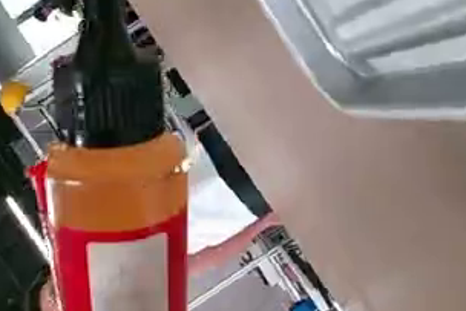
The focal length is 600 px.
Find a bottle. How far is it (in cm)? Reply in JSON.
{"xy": [114, 172], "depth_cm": 11.1}
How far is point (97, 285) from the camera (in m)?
0.118
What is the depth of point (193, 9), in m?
0.526
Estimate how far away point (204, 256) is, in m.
2.116
